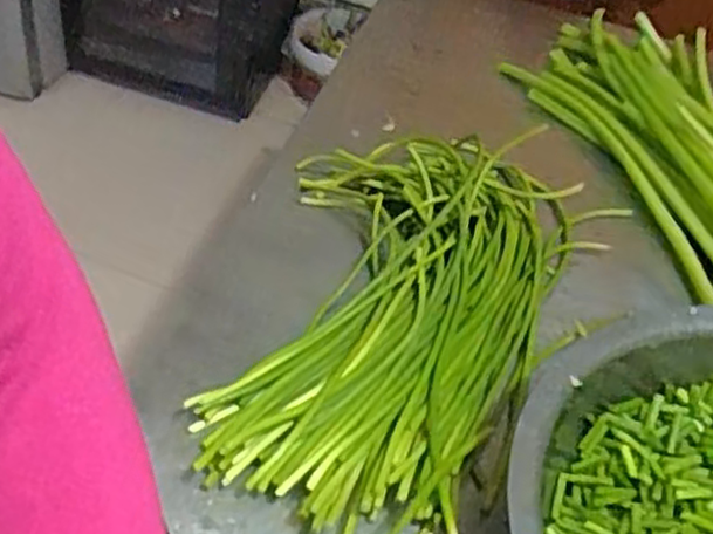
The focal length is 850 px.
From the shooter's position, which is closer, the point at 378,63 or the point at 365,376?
the point at 365,376

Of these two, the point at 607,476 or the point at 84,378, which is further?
the point at 607,476

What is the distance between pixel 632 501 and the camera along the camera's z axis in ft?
2.002

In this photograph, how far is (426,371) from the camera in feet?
2.234

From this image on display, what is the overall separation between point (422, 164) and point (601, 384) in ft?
0.839

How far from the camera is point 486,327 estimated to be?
2.378 ft

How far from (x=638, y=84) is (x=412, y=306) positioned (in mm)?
411

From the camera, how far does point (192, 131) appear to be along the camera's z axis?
2.123 meters

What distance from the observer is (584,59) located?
1028mm

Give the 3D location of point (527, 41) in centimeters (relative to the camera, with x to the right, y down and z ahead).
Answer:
(20.8, -27.7, 105.1)

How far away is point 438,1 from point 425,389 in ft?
1.886

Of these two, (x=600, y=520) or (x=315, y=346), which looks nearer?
(x=600, y=520)

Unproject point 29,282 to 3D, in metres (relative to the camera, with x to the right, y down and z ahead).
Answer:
(-0.115, 0.006, 0.290)

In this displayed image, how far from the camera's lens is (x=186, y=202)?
7.129 ft

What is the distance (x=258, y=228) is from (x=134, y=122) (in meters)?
0.486

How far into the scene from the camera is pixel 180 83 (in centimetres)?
210.3

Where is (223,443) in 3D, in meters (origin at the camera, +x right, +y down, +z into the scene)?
(-0.099, 0.128, 0.628)

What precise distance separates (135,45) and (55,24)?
0.208 m

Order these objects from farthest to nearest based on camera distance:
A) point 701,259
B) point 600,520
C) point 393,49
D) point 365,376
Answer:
point 393,49
point 701,259
point 365,376
point 600,520

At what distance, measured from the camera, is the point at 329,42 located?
2097 mm

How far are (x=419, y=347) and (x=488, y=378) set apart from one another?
0.060m

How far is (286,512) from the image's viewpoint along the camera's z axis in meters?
0.612

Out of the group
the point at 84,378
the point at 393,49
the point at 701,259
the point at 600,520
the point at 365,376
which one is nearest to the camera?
the point at 84,378
